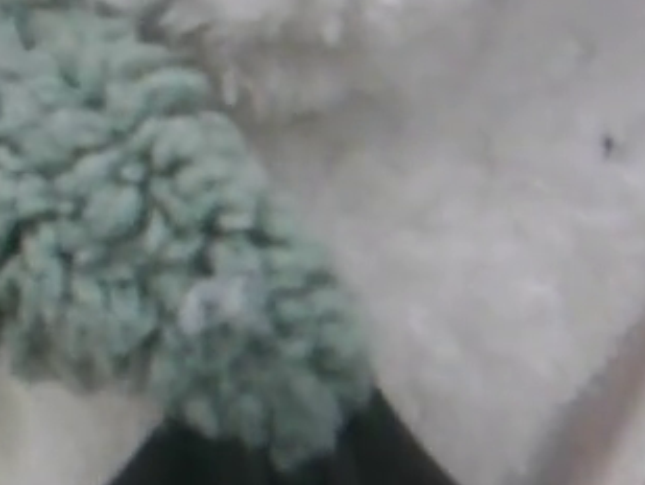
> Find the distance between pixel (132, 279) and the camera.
9.2cm.
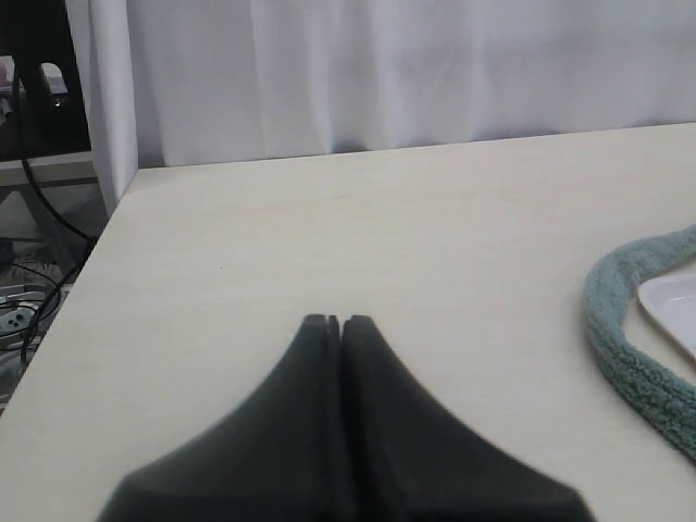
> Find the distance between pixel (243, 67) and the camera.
66.0cm.
